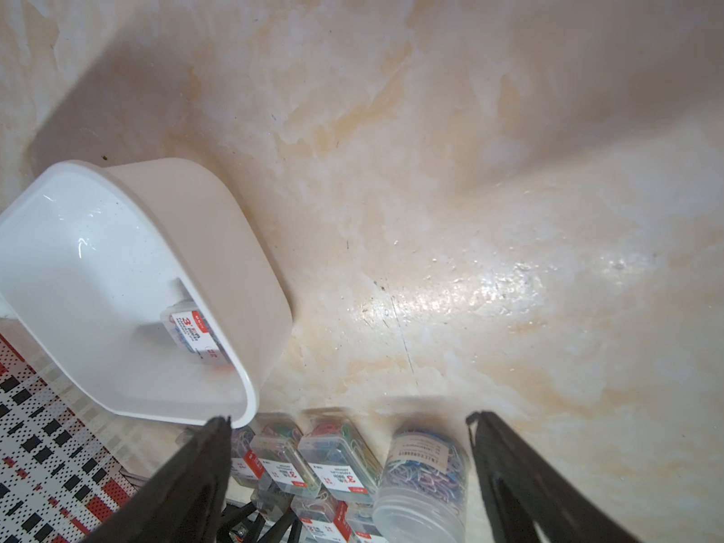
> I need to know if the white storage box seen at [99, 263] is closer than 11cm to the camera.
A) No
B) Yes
A
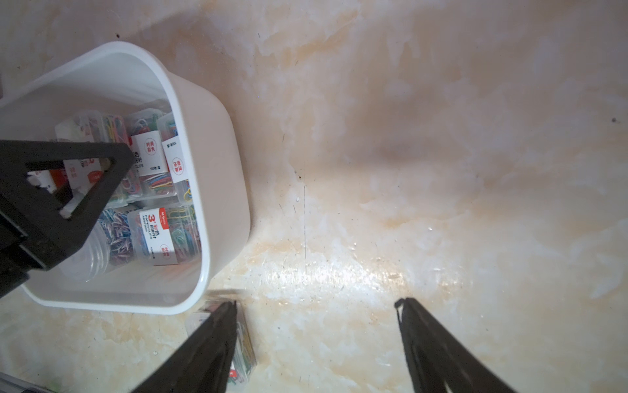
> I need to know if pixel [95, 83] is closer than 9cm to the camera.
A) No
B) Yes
A
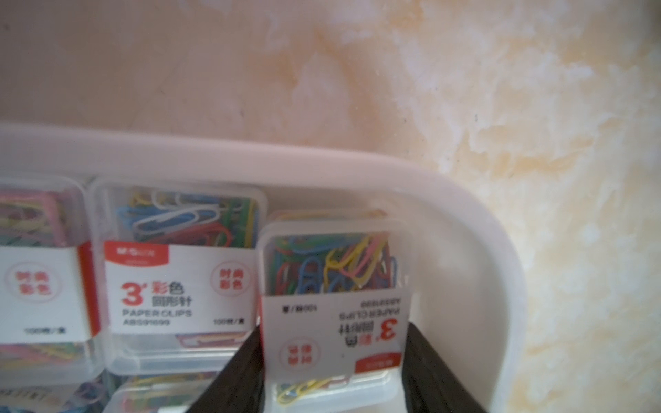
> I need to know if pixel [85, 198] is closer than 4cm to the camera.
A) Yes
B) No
B
